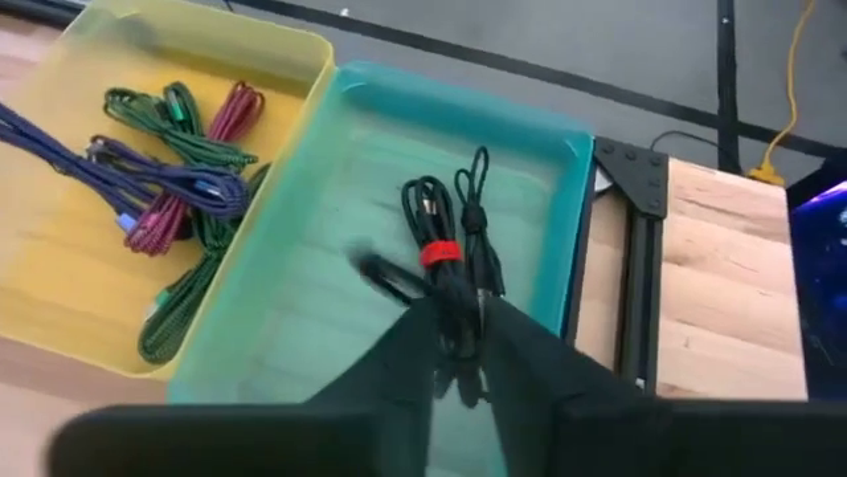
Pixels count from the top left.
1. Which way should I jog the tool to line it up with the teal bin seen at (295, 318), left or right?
I'm going with left.
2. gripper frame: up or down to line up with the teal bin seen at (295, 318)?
In gripper coordinates, the vertical direction toward the teal bin seen at (295, 318) is down.
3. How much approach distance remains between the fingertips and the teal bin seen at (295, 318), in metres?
0.161 m more.
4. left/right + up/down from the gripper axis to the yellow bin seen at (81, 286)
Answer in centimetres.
It's 24.6 cm to the left and 7.7 cm down.
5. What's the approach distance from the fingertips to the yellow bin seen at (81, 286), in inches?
About 6.7 in, forward only.
